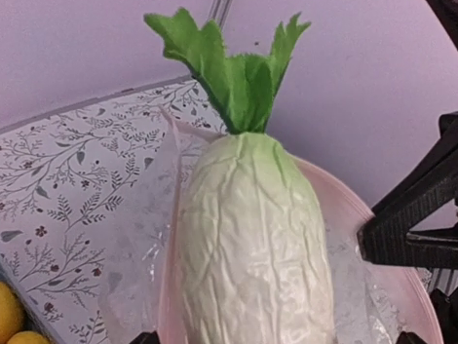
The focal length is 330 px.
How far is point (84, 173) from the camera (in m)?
0.458
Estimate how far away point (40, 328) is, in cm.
24.9
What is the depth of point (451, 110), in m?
0.533
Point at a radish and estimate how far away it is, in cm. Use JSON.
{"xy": [261, 277], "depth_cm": 8.9}
